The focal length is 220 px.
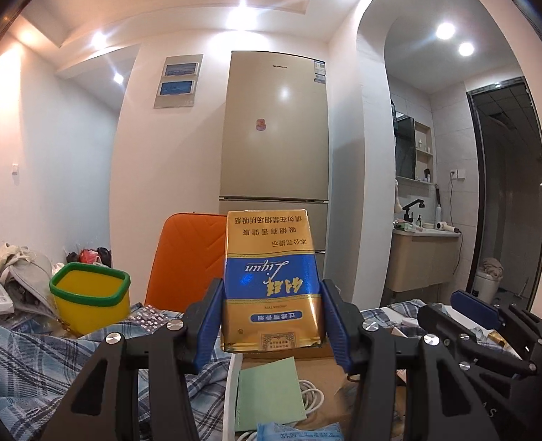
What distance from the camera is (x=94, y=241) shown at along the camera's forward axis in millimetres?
2409

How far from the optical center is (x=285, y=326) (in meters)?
0.098

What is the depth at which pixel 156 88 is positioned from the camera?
132.6 centimetres

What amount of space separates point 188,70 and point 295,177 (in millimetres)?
1284

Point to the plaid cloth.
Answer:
[29,363]

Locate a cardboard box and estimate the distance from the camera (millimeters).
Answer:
(321,359), 261 millimeters

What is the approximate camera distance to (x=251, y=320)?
0.099 m

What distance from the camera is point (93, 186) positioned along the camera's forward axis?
2.347 metres

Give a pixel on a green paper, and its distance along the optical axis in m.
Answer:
[271, 391], 0.176 m

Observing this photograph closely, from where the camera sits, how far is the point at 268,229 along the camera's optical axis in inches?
5.24

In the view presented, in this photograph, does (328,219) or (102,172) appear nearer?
(328,219)

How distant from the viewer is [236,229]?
132 mm

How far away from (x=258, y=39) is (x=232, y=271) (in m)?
2.040

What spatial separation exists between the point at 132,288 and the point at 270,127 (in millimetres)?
1557

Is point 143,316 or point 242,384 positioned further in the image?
point 143,316

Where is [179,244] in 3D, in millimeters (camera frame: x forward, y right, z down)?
(596, -266, 67)

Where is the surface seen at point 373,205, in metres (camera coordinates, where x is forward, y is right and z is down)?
(1.176, 0.598, -0.092)

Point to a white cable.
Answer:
[312, 399]

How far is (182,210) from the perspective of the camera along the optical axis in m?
1.455

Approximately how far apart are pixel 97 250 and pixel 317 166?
2844 millimetres

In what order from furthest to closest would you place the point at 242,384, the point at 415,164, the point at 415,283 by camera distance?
the point at 415,164
the point at 415,283
the point at 242,384
